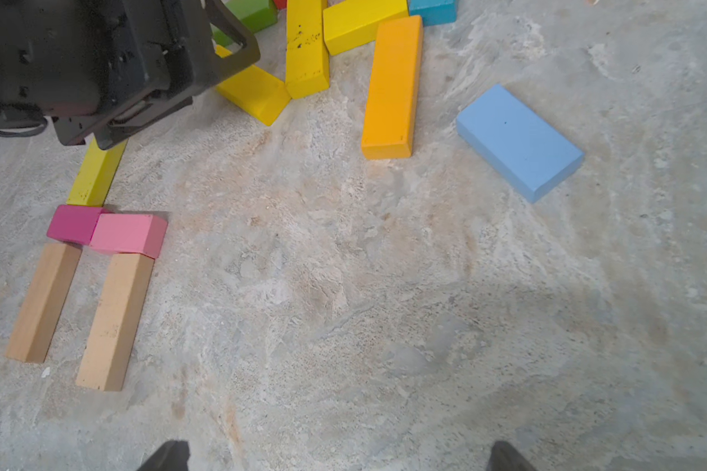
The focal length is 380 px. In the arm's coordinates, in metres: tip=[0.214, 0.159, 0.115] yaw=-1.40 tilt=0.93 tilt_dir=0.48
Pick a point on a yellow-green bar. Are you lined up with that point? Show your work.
Yellow-green bar: pixel (98, 171)
Going straight down, the gripper lands at: (418, 436)
Error right in the image ≈ -0.259 m
Error up in the image ≈ 0.190 m
Image right, in the arm's axes = (cos(yaw), sin(yaw)) = (cos(-1.40), sin(-1.40)) = (0.170, -0.985)
Image up, in the arm's axes = (-sin(yaw), cos(yaw)) = (0.985, 0.170)
Move = error right * image right + error up * image up = -0.259 * (0.170, -0.985) + 0.190 * (0.985, 0.170) = (0.143, 0.287) m
Goal = tip + move = (0.214, 0.159) + (0.143, 0.287) = (0.357, 0.446) m
Length of the move = sqrt(0.143^2 + 0.287^2) = 0.321 m
Lined up (within 0.02 m)? 0.321 >= 0.02, so no
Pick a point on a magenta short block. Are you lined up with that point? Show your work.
Magenta short block: pixel (75, 224)
Going straight down, the gripper lands at: (418, 436)
Error right in the image ≈ -0.272 m
Error up in the image ≈ 0.145 m
Image right, in the arm's axes = (cos(yaw), sin(yaw)) = (cos(-1.40), sin(-1.40)) = (0.170, -0.985)
Image up, in the arm's axes = (-sin(yaw), cos(yaw)) = (0.985, 0.170)
Move = error right * image right + error up * image up = -0.272 * (0.170, -0.985) + 0.145 * (0.985, 0.170) = (0.097, 0.293) m
Goal = tip + move = (0.214, 0.159) + (0.097, 0.293) = (0.311, 0.452) m
Length of the move = sqrt(0.097^2 + 0.293^2) = 0.309 m
Lined up (within 0.02 m)? 0.309 >= 0.02, so no
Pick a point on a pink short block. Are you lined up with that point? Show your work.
Pink short block: pixel (128, 233)
Going straight down, the gripper lands at: (418, 436)
Error right in the image ≈ -0.207 m
Error up in the image ≈ 0.126 m
Image right, in the arm's axes = (cos(yaw), sin(yaw)) = (cos(-1.40), sin(-1.40)) = (0.170, -0.985)
Image up, in the arm's axes = (-sin(yaw), cos(yaw)) = (0.985, 0.170)
Move = error right * image right + error up * image up = -0.207 * (0.170, -0.985) + 0.126 * (0.985, 0.170) = (0.089, 0.225) m
Goal = tip + move = (0.214, 0.159) + (0.089, 0.225) = (0.303, 0.384) m
Length of the move = sqrt(0.089^2 + 0.225^2) = 0.242 m
Lined up (within 0.02 m)? 0.242 >= 0.02, so no
